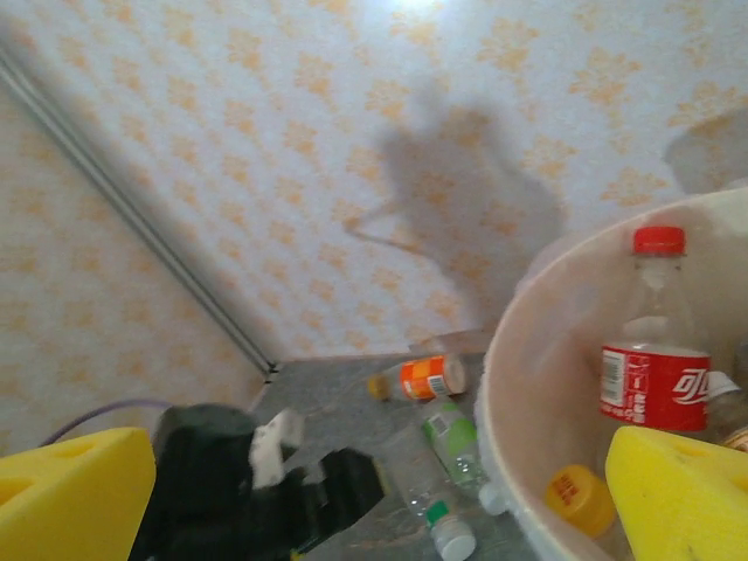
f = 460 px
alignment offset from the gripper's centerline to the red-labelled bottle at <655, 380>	Right 6.6 in, down 4.1 in
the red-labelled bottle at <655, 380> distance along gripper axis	5.9 in
